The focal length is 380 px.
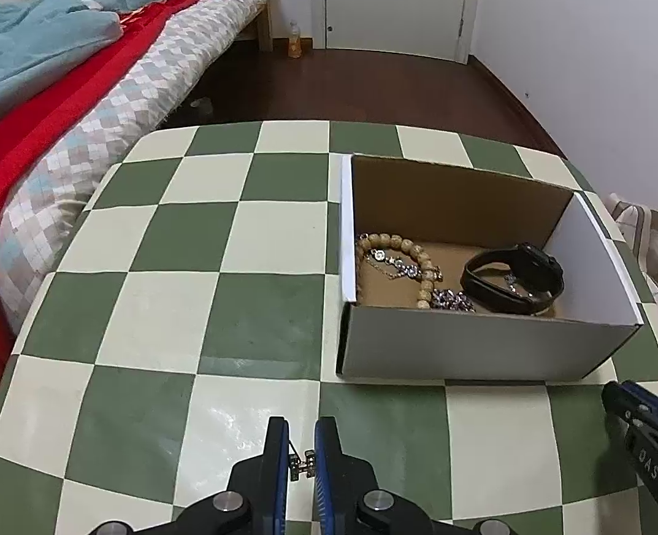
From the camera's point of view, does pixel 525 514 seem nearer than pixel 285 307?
Yes

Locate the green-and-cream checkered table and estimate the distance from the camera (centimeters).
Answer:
(173, 294), 25.1 centimeters

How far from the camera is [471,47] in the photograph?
197.1 centimetres

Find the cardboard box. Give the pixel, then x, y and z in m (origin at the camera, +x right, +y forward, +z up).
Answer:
(468,351), at (0.076, 0.189, -0.043)

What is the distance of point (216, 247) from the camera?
281 mm

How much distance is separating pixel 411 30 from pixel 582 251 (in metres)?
2.257

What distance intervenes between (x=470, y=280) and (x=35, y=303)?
339 millimetres

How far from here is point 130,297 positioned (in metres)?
0.247

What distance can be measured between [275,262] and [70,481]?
0.674 feet

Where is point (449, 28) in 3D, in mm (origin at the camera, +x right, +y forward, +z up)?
(751, 1888, 1494)

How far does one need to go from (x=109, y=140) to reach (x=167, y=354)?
365 millimetres

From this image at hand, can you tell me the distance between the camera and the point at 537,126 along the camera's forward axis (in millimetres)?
1388

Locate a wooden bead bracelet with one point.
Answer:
(408, 258)

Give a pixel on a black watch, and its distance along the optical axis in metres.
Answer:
[516, 275], 0.265 metres

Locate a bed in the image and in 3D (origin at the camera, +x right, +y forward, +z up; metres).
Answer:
(8, 157), at (-0.372, 0.314, 0.153)

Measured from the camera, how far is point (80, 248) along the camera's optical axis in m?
0.280

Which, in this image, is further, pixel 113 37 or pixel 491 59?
pixel 491 59

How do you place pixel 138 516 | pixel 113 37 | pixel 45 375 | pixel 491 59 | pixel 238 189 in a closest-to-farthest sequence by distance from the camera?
pixel 138 516 → pixel 45 375 → pixel 238 189 → pixel 113 37 → pixel 491 59

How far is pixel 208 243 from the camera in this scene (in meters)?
0.284

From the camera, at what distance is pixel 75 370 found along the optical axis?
20.6cm

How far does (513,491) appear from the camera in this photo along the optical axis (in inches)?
6.68

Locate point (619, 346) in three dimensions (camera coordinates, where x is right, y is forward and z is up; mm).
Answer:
(185, 181, -40)
